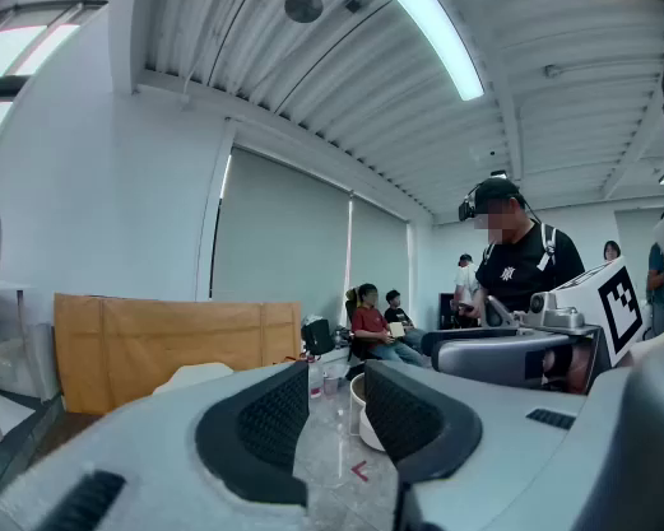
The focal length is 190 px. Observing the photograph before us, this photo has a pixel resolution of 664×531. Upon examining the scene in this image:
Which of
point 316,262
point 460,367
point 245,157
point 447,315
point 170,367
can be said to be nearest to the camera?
point 460,367

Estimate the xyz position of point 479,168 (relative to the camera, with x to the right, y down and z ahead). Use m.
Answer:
(2.123, -1.407, 2.197)

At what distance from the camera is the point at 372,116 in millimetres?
1693

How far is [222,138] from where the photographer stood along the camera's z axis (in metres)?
1.44

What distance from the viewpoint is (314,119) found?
177.7 cm

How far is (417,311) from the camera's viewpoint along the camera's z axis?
353.6cm

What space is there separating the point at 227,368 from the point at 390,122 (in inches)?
108.84

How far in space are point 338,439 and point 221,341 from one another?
45.80 inches

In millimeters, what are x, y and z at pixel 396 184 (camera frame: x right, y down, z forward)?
(1080, -1367, 2986)

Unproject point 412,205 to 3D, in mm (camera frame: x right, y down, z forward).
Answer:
(1570, -1181, 3525)

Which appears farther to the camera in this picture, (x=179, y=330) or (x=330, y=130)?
(x=330, y=130)

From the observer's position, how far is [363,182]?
263.1 cm

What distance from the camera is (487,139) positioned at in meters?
1.64

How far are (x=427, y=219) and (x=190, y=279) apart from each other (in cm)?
441.9

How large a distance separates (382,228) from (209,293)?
2755 millimetres

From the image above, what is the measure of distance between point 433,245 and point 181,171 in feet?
15.17

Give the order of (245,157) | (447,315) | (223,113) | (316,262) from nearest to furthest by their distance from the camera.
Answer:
(223,113) < (245,157) < (316,262) < (447,315)

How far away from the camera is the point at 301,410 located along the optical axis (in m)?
0.09

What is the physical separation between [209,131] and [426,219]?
4.17m

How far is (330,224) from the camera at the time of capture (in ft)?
8.11

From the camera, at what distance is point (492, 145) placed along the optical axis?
170.3 cm

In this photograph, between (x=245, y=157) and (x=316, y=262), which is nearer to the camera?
(x=245, y=157)
